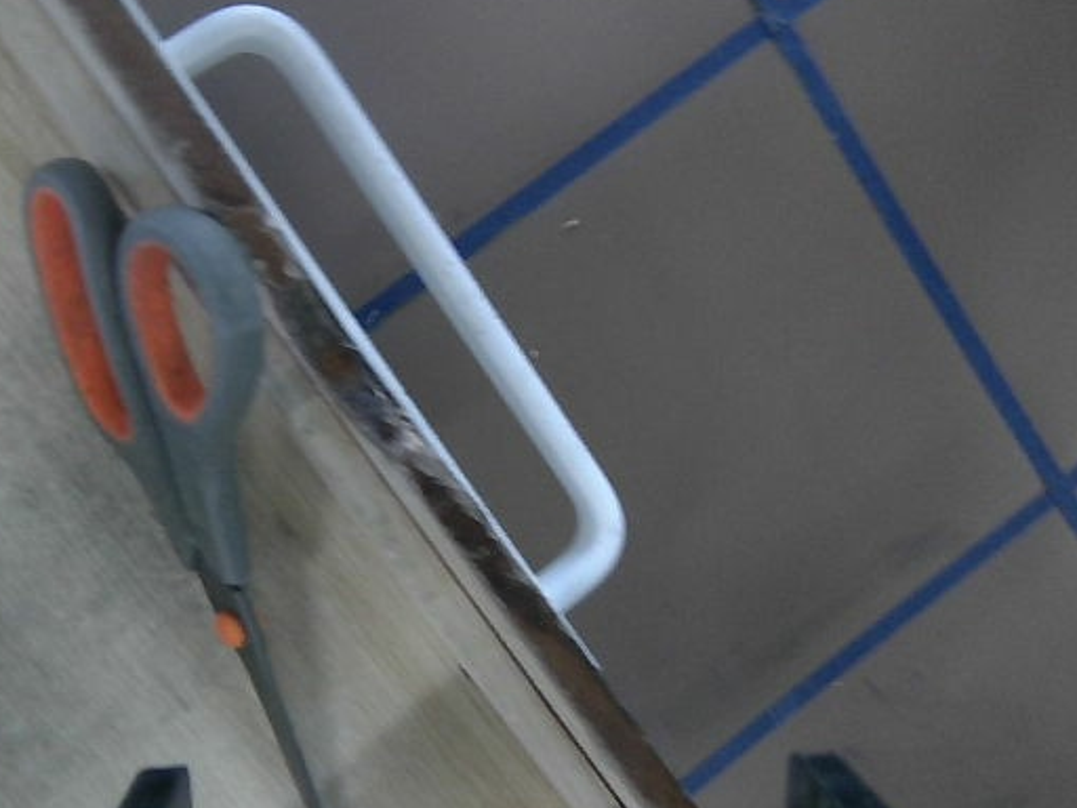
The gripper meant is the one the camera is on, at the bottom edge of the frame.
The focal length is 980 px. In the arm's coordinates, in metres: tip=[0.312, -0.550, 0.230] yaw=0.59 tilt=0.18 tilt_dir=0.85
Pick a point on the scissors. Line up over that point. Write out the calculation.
Scissors: pixel (169, 421)
Spot straight below the gripper: (389, 614)
Offset right in the image ≈ -0.054 m
Offset up in the image ≈ 0.058 m
Image right, in the arm's axes = (cos(yaw), sin(yaw)) = (cos(0.59), sin(0.59)) = (0.831, 0.556)
Image up, in the arm's axes = (-sin(yaw), cos(yaw)) = (-0.556, 0.831)
Move = offset right × image right + offset up × image up = -0.054 × (0.831, 0.556) + 0.058 × (-0.556, 0.831) = (-0.077, 0.018) m
Goal = tip + move = (0.312, -0.550) + (-0.077, 0.018) = (0.235, -0.532) m
Distance to move = √((-0.077)² + 0.018²) = 0.079 m
Lined up before moving (within 0.02 m)? 0.079 ≥ 0.02, so no
